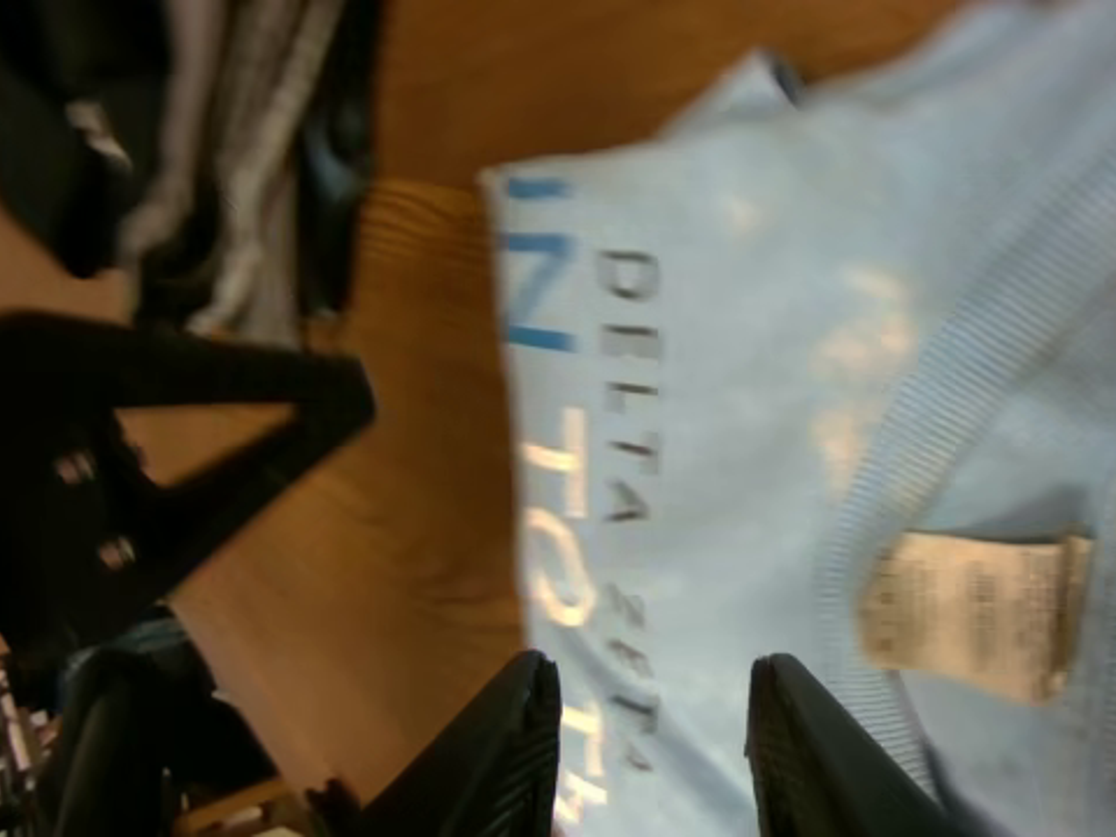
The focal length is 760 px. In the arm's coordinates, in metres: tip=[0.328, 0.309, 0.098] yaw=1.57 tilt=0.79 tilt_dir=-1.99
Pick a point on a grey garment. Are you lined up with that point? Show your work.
Grey garment: pixel (966, 275)
Going straight down, the gripper lands at: (914, 552)
Gap right in the image ≈ 0.005 m
Gap up in the image ≈ 0.055 m
Image right, in the arm's axes = (cos(yaw), sin(yaw)) = (cos(1.57), sin(1.57)) = (0.001, 1.000)
Image up, in the arm's axes = (-sin(yaw), cos(yaw)) = (-1.000, 0.001)
Move = gap right × image right + gap up × image up = 0.005 × (0.001, 1.000) + 0.055 × (-1.000, 0.001) = (-0.055, 0.005) m
Target = tip + move = (0.328, 0.309) + (-0.055, 0.005) = (0.273, 0.314) m
Distance to move = √((-0.055)² + 0.005²) = 0.055 m
Lined up (within 0.02 m)? 0.055 ≥ 0.02, so no
